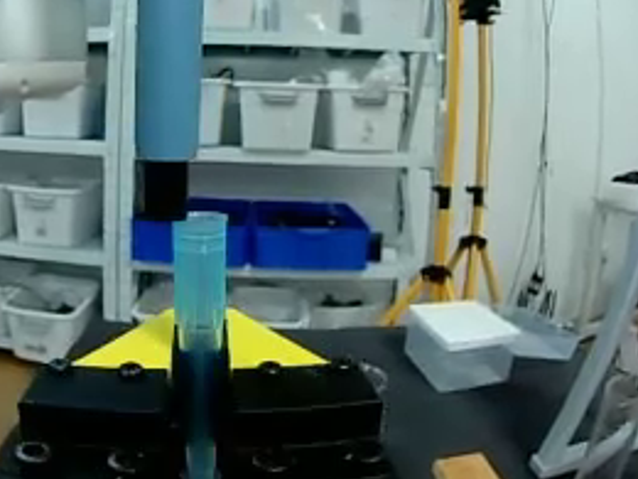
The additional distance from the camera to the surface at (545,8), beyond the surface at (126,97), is 0.71 meters.
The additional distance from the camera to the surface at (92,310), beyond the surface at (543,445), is 1.46 meters.
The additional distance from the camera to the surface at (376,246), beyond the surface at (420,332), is 1.38 meters.
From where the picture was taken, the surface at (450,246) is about 2.48 meters away.
